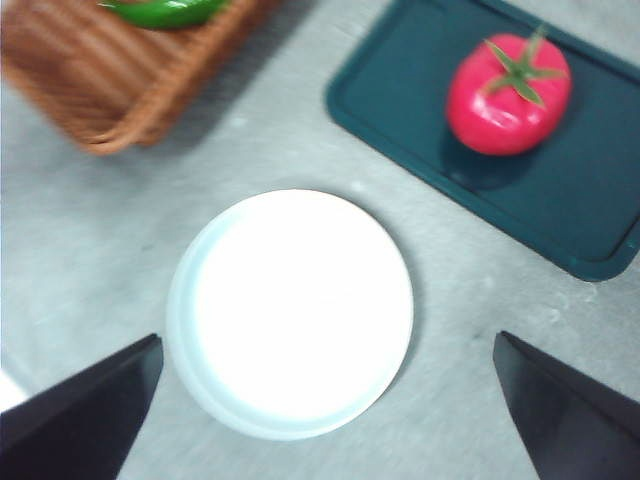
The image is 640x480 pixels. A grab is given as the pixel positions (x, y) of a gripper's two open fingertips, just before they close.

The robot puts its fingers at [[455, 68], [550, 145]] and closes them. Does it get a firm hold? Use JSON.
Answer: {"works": true}

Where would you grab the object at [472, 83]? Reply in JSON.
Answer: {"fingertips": [[443, 83], [572, 117]]}

